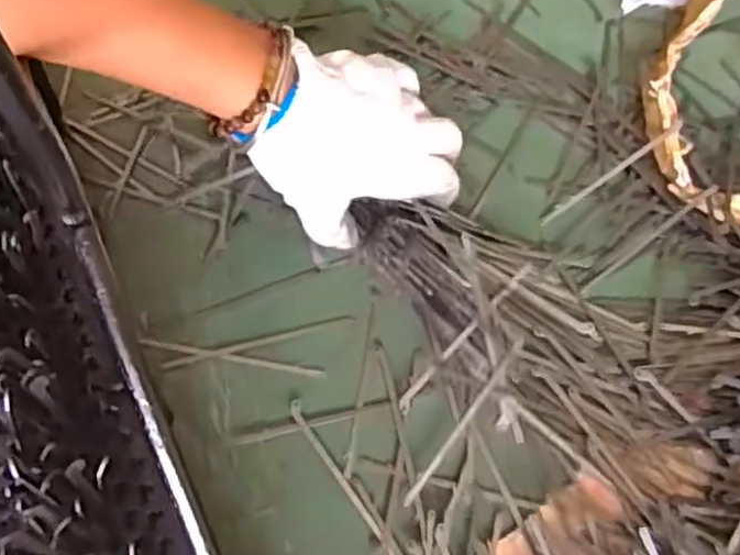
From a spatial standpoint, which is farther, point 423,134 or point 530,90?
point 530,90

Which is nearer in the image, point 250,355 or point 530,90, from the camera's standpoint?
point 250,355

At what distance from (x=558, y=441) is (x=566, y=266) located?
10.6 centimetres

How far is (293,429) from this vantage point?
0.40 meters

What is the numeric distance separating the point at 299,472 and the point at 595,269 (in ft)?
0.69

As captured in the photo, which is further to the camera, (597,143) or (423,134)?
(597,143)

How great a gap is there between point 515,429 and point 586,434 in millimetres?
38

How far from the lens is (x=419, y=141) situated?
0.41 metres

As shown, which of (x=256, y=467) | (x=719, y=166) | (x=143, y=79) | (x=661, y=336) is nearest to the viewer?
(x=143, y=79)

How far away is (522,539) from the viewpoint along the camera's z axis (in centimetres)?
39.1

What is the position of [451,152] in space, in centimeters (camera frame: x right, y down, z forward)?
(4.6, -7.2, 42.6)

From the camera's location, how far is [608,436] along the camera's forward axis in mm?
421

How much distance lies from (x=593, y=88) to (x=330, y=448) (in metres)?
0.30

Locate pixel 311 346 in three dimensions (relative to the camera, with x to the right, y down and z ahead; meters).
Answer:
(-0.033, 0.038, 0.425)

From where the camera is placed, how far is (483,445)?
1.360 feet

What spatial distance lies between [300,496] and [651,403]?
0.651 feet

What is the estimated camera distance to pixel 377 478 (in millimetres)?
398

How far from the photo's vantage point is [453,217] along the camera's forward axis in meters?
0.45

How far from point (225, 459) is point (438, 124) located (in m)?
0.21

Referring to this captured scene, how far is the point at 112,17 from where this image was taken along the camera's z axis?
29.2 centimetres

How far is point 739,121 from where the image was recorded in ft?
1.68

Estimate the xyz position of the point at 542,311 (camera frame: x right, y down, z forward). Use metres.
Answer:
(0.100, 0.019, 0.439)

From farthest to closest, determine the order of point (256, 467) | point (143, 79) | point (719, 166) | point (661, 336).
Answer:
point (719, 166), point (661, 336), point (256, 467), point (143, 79)
